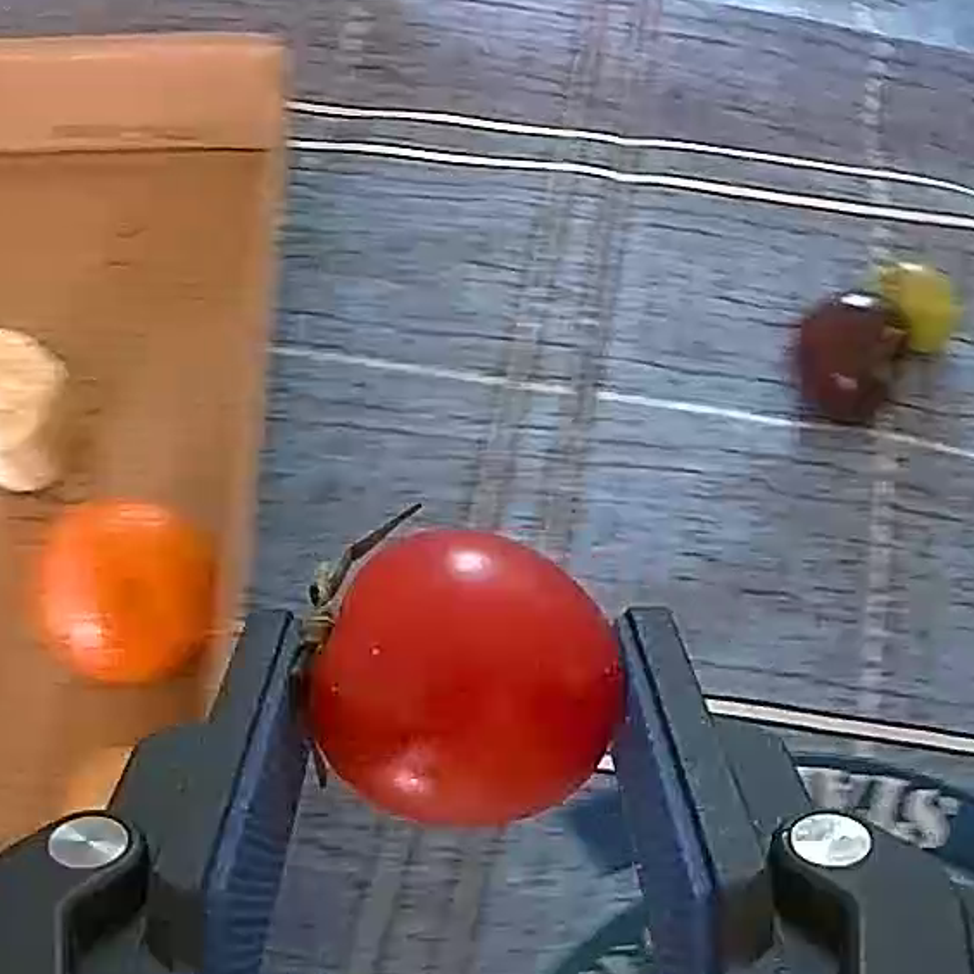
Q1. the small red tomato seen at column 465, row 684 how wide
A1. 32 millimetres

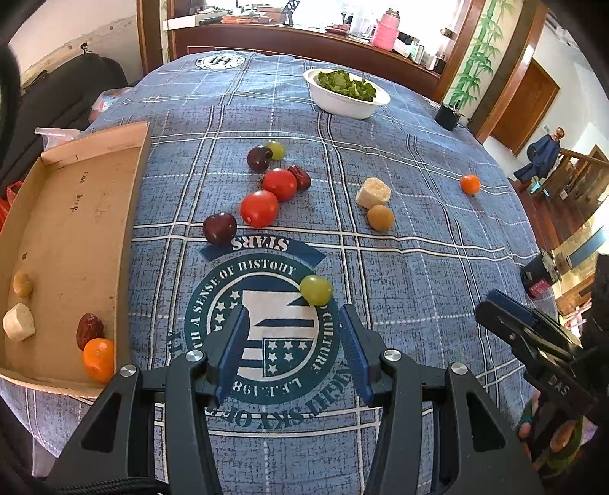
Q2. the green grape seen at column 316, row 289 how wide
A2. 26 millimetres

